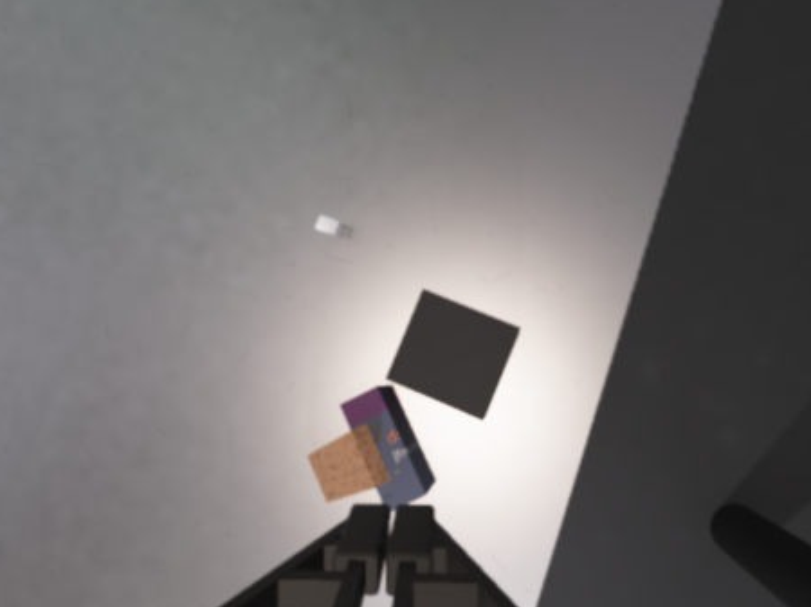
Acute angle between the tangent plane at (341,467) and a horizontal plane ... 52 degrees
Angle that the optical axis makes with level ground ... 78 degrees
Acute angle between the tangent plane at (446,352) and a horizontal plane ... 0 degrees
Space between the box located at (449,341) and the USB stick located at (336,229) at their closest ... 3.7 inches
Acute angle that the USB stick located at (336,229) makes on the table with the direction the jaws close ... 21 degrees
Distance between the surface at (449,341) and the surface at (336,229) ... 6.3 inches
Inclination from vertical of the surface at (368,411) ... 90 degrees
